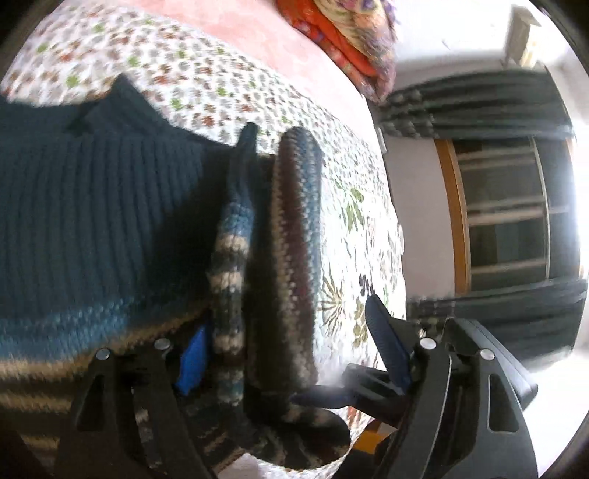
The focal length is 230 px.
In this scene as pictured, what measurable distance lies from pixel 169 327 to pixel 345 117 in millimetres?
485

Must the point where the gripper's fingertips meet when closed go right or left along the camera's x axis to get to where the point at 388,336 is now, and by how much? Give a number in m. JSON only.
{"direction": "right", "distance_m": 0.043}

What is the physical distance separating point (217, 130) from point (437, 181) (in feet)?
8.008

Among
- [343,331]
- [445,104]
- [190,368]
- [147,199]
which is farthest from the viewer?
[445,104]

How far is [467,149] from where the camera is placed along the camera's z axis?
172.8cm

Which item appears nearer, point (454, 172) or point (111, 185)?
point (111, 185)

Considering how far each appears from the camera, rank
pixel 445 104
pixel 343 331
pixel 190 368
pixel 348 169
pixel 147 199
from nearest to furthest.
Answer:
pixel 190 368 < pixel 147 199 < pixel 343 331 < pixel 348 169 < pixel 445 104

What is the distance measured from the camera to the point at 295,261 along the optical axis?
0.118 m

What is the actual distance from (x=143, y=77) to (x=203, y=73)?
6.5 centimetres

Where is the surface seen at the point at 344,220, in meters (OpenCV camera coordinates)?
(0.074, -0.034, 0.341)

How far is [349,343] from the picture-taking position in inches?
12.65

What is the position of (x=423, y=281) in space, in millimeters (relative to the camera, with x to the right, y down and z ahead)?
(1414, 434, 2205)

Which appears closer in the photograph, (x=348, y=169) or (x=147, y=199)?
(x=147, y=199)

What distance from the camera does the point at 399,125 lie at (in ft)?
6.555

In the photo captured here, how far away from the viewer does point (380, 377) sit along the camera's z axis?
0.149m

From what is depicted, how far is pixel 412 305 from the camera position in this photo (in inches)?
84.09

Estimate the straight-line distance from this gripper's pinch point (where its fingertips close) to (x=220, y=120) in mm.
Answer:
163

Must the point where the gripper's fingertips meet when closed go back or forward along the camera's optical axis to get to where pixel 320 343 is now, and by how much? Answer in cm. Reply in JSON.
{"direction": "forward", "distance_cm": 12.6}

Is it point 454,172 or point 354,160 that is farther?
point 454,172

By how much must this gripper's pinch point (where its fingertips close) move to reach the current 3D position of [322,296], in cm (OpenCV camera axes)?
(3.3, 3.1, 14.1)

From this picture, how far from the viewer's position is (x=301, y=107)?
0.285 metres

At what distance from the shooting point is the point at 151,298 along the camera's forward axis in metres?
0.102

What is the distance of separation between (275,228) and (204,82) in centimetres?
16.1

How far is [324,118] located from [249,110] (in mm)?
182

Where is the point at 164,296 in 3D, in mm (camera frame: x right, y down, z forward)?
(-73, 30, 109)

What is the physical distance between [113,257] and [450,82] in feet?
9.597

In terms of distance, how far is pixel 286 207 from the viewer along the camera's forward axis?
123 mm
